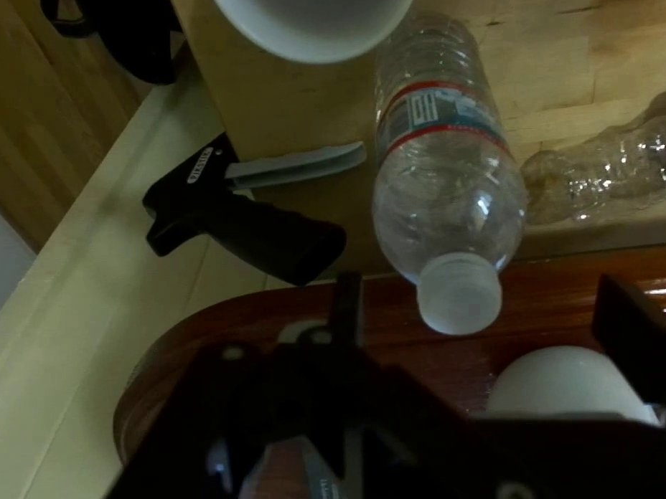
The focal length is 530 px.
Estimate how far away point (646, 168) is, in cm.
32.3
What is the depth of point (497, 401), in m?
0.252
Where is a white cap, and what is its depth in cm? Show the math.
Position in the image: (459, 295)
Edges: (416, 294), (502, 294)
Size in the image = 502 - 416 = 86 px
True size ~ 2.8 cm
Depth = focal length * true size / size in the image = 530 * 2.8 / 86 = 17.3 cm
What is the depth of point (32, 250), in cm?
164.6
